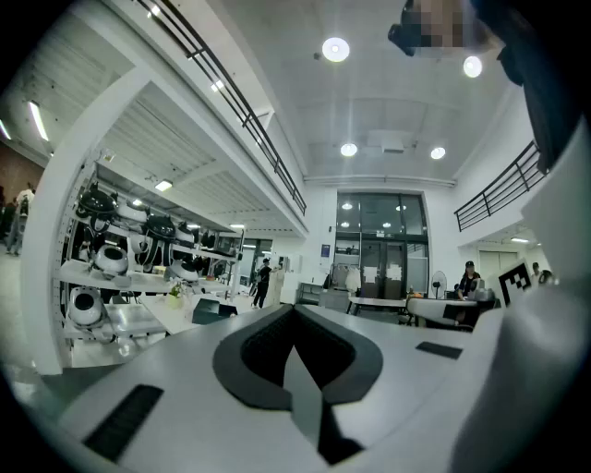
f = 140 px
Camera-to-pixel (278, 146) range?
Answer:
3.31 m
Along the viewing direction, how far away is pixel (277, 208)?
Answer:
2.96 m
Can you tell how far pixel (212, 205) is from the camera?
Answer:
3.71 m
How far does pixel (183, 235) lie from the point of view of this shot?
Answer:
1.26 m
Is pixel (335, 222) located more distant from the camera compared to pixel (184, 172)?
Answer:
Yes
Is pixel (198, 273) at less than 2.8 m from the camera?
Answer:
Yes
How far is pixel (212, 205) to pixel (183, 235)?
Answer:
2.84 m
